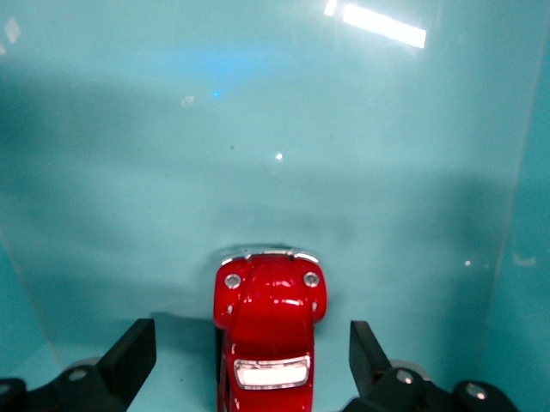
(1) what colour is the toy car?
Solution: bright red
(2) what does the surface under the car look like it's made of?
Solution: it looks like smooth, shiny plastic.
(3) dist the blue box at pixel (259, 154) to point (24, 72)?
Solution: Roughly 8.3 cm
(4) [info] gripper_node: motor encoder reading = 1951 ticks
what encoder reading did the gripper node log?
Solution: it logged an encoder reading of 1951 ticks.
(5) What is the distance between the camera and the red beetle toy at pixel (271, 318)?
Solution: Roughly 12.4 cm
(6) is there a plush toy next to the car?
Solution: no, there's no plush toy in view.
